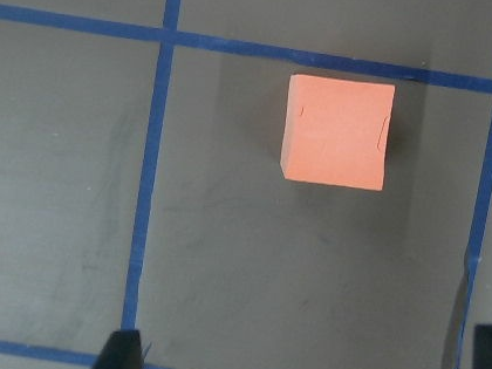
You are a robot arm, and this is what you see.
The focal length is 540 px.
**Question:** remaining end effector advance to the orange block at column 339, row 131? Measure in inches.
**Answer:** 6.5in

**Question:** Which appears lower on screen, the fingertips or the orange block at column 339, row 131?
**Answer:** The fingertips

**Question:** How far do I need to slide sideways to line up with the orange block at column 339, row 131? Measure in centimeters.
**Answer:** Right by 3.1cm

